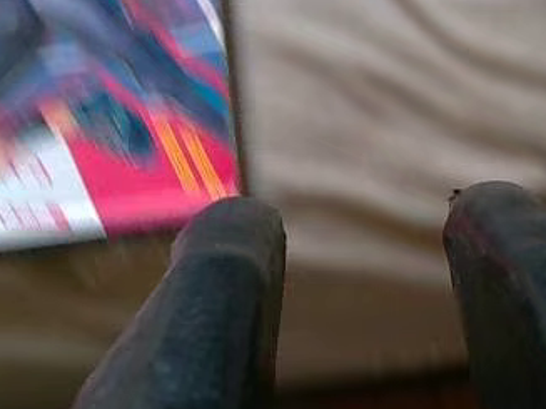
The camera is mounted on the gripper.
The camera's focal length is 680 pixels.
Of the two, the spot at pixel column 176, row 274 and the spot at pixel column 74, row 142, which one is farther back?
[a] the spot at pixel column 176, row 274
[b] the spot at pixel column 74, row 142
[b]
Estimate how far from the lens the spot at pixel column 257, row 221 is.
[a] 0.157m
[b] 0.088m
[b]
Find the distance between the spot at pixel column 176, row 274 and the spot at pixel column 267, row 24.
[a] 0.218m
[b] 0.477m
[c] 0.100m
[a]
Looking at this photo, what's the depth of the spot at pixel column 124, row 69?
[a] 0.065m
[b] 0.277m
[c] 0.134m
[b]
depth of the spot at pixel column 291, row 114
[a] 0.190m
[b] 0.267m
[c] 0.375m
[b]
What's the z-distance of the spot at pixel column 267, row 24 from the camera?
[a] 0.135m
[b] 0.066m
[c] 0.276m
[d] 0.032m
[c]
